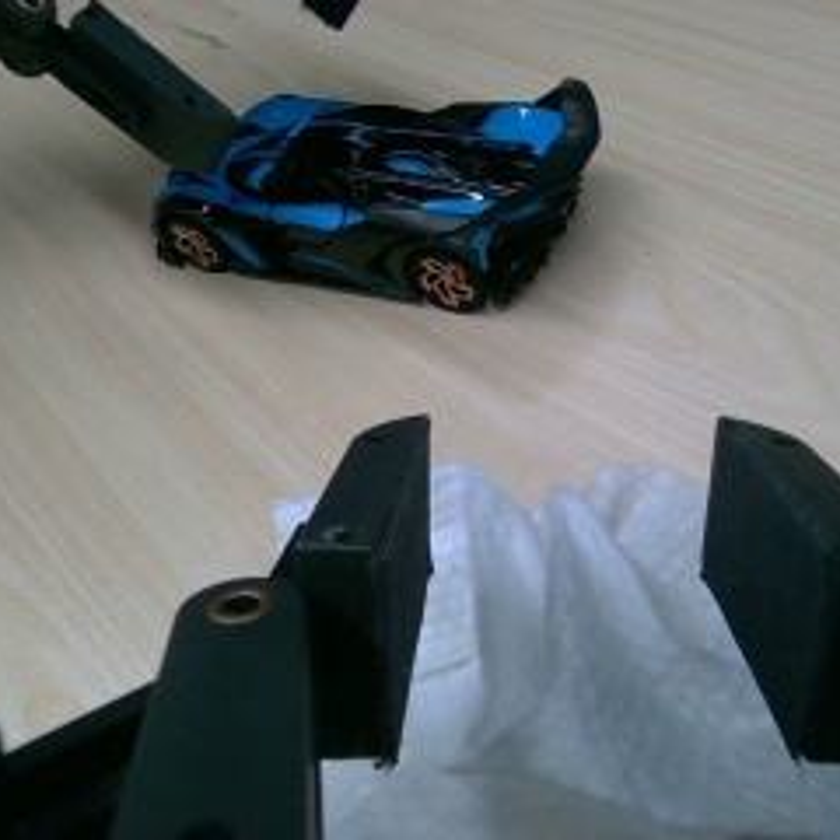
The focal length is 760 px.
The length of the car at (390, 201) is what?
Around 5.1 in long.
